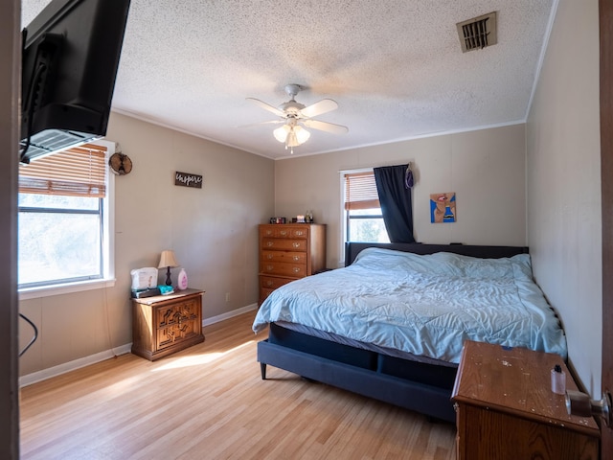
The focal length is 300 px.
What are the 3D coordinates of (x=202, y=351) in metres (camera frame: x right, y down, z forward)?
(-1.14, 1.33, 3.29)

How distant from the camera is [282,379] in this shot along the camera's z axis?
2.70 metres

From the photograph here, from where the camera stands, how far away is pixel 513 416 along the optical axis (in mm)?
1058

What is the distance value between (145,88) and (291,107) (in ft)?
4.52

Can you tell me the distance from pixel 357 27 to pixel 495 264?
292 cm

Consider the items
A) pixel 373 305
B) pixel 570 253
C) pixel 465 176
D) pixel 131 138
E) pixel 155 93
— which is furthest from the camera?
pixel 465 176

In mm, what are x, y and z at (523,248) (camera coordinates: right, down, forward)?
(2549, 219, 3523)

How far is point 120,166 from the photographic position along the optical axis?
10.4 ft

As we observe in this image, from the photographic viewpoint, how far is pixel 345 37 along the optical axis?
200 cm

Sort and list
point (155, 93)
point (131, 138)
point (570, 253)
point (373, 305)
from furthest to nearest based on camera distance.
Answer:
1. point (131, 138)
2. point (155, 93)
3. point (373, 305)
4. point (570, 253)

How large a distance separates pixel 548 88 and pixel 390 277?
2119mm

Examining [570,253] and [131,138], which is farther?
[131,138]

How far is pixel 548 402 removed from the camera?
1.10 meters

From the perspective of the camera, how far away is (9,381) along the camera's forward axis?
41 cm

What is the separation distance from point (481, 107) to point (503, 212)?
1346mm

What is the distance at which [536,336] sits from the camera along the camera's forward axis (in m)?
1.70

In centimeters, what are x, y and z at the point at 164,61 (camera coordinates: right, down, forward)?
(-109, -129, 229)

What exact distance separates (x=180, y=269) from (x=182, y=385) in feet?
5.09

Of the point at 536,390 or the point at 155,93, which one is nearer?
the point at 536,390

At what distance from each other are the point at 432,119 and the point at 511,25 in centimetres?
170

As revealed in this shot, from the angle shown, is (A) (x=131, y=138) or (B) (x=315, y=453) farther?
(A) (x=131, y=138)

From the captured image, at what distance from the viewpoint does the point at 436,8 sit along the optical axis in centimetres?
174

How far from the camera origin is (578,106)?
51.8 inches
